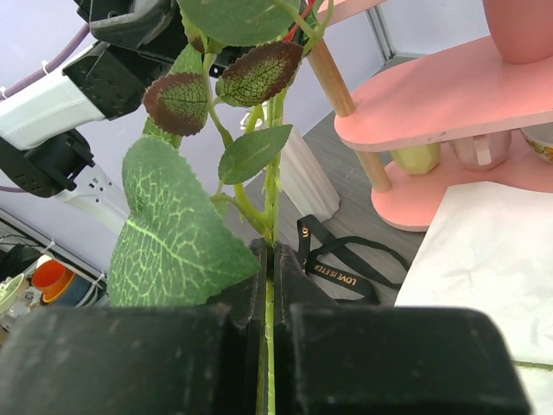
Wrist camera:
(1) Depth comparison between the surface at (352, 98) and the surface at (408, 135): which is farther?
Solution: the surface at (352, 98)
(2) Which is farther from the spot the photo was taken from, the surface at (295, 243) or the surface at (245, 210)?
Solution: the surface at (295, 243)
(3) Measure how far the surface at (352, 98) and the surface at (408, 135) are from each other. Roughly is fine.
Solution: 0.13m
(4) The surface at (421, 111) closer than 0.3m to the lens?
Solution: no
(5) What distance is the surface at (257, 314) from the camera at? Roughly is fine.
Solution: 0.07m
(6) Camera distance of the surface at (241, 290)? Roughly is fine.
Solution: 0.09m
